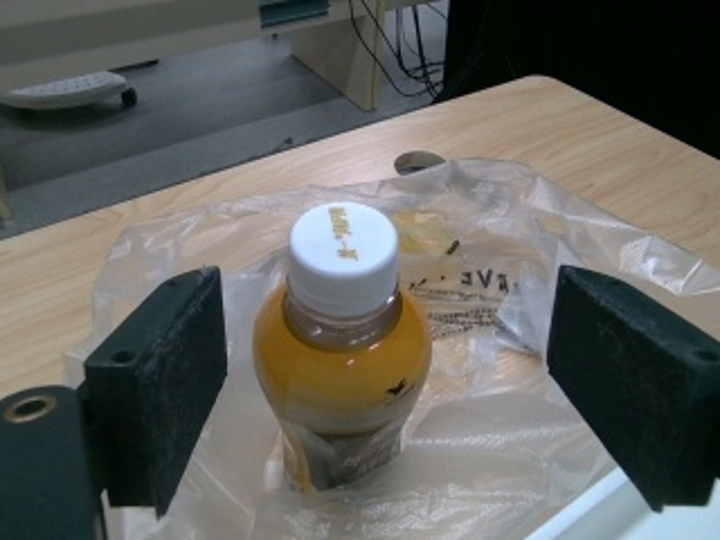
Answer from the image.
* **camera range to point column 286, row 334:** 5.7in
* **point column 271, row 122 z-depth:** 65.6in
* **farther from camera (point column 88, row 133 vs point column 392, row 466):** point column 88, row 133
